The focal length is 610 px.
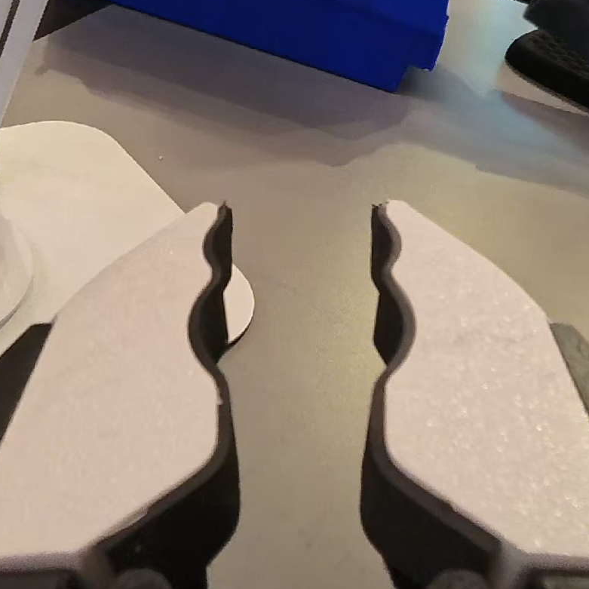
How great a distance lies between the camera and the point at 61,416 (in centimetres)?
7.8

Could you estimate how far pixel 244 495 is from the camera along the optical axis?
0.658ft

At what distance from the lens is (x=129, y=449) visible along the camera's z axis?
0.07 m

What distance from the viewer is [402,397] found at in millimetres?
81

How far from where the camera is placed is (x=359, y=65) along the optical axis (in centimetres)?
42.6

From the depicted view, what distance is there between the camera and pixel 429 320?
0.09 metres

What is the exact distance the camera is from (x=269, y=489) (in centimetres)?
20.4

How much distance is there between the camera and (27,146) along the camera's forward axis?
29.5 centimetres

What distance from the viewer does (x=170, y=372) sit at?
8.4 cm
